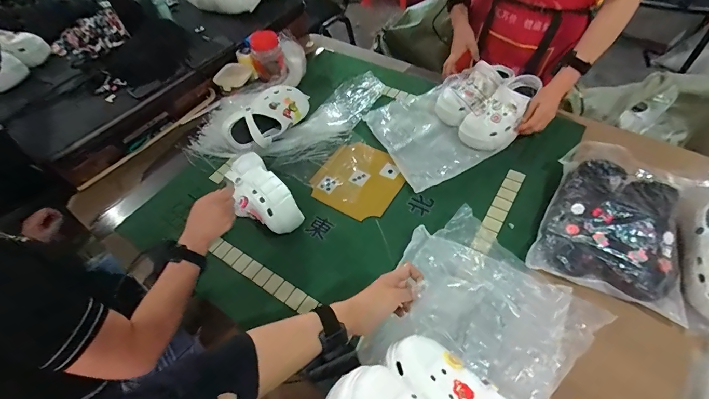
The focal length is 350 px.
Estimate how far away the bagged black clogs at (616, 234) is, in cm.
69.9
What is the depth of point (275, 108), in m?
0.905
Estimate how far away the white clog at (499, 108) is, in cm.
88.0
